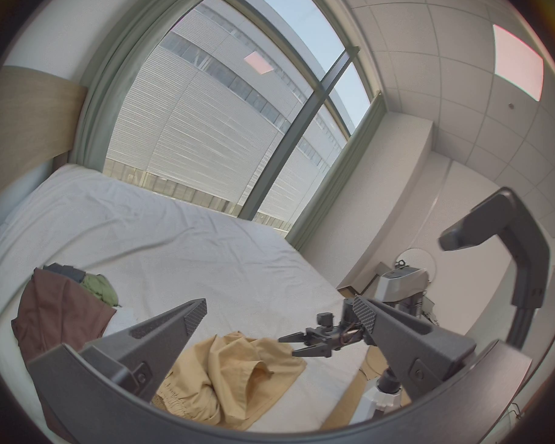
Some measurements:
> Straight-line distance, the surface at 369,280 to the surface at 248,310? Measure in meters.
Estimated: 2.37 meters.
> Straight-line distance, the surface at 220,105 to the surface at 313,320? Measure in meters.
Estimated: 1.55 meters.
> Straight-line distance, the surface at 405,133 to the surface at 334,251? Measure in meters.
Estimated: 2.06 meters.
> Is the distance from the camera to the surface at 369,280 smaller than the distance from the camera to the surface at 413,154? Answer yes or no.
no
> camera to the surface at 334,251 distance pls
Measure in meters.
It's roughly 2.09 meters from the lens.
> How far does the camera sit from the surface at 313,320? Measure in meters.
About 0.71 meters.
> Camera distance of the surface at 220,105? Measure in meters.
The surface at 220,105 sits about 1.00 meters away.
